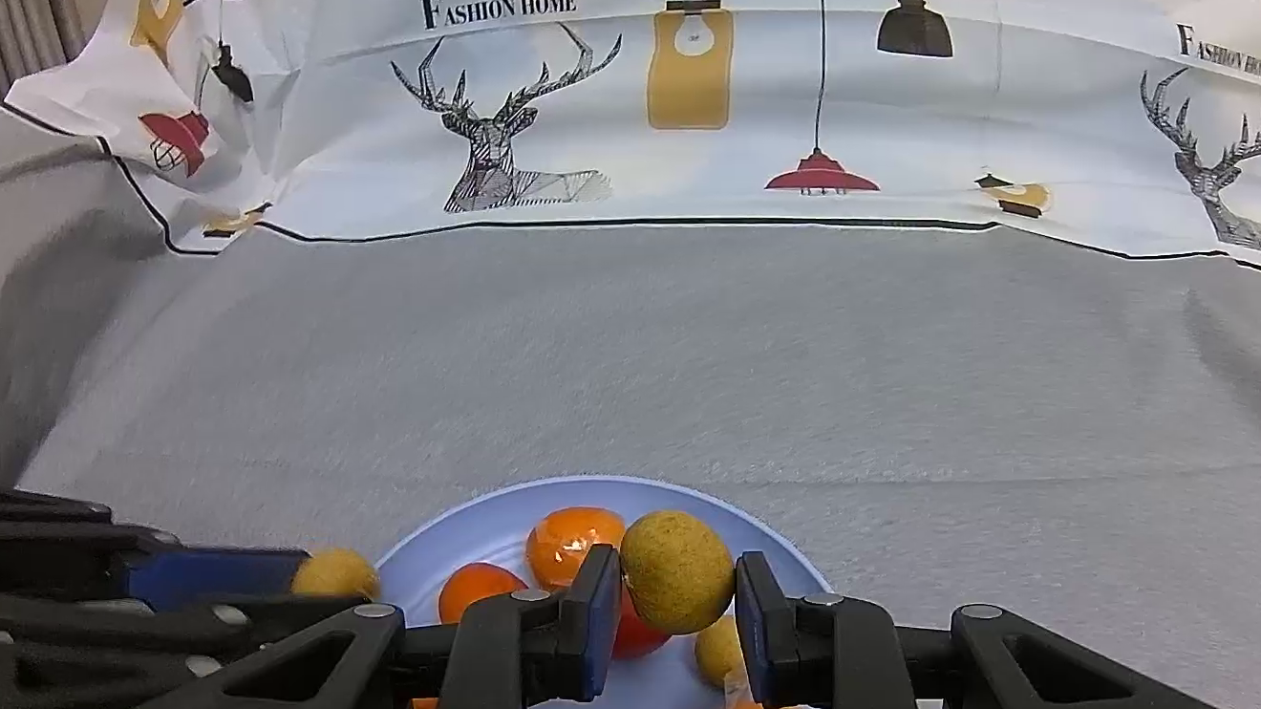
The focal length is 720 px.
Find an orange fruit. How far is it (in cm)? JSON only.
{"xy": [561, 540], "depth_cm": 26.4}
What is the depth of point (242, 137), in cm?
52.5
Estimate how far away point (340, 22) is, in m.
0.495
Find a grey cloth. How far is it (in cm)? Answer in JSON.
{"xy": [1192, 462], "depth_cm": 30.7}
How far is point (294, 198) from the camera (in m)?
0.492
